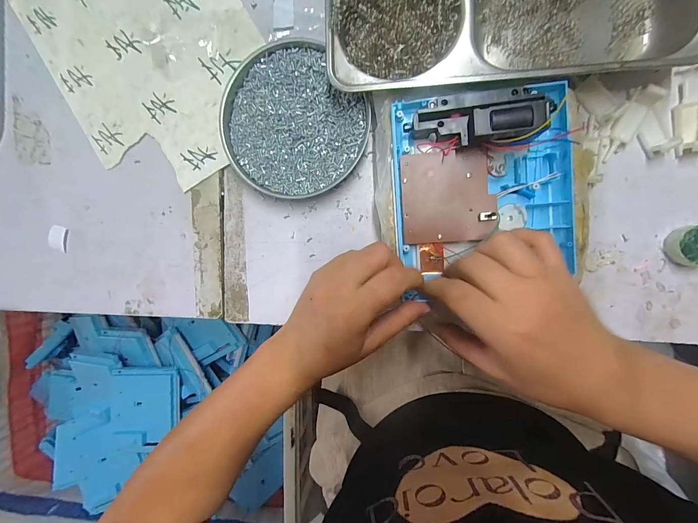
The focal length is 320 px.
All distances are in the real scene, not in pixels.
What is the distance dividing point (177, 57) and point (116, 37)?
0.073 metres

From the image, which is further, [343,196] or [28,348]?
[28,348]

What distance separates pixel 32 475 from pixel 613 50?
1.445m

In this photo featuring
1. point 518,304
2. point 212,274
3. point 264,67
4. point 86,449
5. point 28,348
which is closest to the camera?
point 518,304

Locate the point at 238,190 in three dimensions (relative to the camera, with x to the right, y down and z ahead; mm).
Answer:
(-113, -73, 324)

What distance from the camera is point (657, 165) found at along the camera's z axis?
0.891 feet

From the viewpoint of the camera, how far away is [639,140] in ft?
0.885

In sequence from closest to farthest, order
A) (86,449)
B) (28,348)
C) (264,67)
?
(264,67), (86,449), (28,348)

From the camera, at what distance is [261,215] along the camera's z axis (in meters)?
0.320

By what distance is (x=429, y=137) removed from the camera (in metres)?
0.258

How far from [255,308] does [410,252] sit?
0.171 metres

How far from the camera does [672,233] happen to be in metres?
0.271

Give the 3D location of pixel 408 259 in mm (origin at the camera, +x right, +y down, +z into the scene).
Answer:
(52, -2, 275)

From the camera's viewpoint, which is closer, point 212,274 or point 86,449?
point 212,274

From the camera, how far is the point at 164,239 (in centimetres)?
33.4

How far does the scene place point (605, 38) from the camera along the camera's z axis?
0.264 metres

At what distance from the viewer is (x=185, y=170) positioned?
321mm

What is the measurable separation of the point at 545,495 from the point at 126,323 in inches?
32.97

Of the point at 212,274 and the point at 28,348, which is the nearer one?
the point at 212,274

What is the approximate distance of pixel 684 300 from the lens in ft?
0.906

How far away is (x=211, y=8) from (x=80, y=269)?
0.994ft

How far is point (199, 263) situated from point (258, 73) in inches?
7.62

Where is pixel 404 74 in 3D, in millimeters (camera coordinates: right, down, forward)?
(45, -151, 256)
